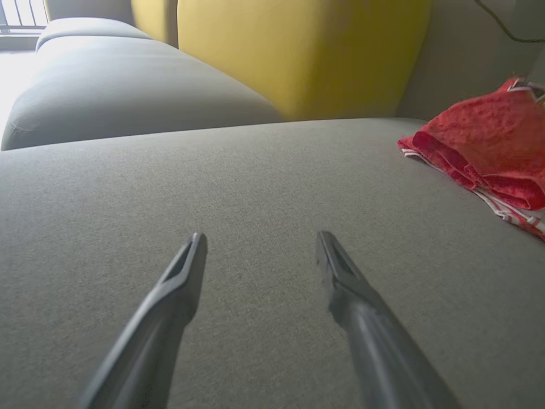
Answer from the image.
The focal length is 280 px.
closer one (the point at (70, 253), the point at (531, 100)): the point at (70, 253)
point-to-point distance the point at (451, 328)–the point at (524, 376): 5 cm
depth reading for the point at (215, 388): 13 cm
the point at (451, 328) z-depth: 18 cm
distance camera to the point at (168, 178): 25 cm
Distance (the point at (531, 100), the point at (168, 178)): 42 cm
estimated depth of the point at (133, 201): 22 cm
